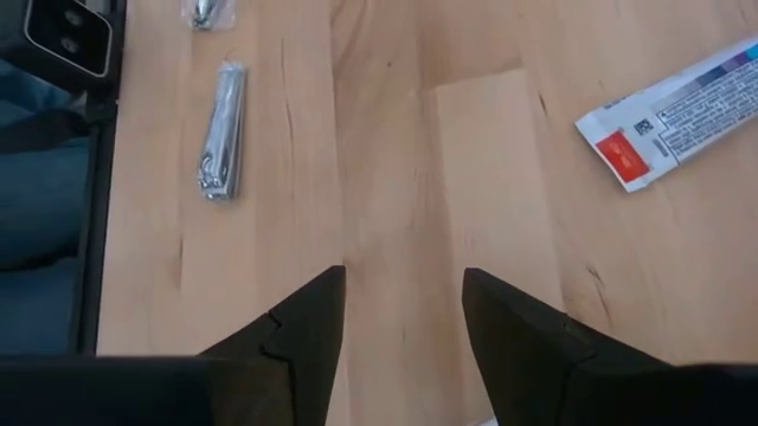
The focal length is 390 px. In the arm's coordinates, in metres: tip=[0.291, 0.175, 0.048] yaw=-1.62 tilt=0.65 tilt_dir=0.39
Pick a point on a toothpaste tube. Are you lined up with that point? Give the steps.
Toothpaste tube: at (651, 129)
Going straight down, the gripper lands at: (443, 287)
Offset right in the picture ~ 0.082 m
Offset up in the picture ~ 0.058 m
Picture right, in the arm's axes = (cos(yaw), sin(yaw)) = (cos(-1.62), sin(-1.62)) = (-0.049, -0.999)
Picture up, in the arm's axes = (-sin(yaw), cos(yaw)) = (0.999, -0.049)
Move = offset right * picture right + offset up * picture up = 0.082 * (-0.049, -0.999) + 0.058 * (0.999, -0.049) = (0.054, -0.085) m
Target = tip + move = (0.291, 0.175) + (0.054, -0.085) = (0.345, 0.090) m
Distance to move = sqrt(0.054**2 + (-0.085)**2) = 0.101 m
Lined up (within 0.02 m)? 0.101 >= 0.02, so no
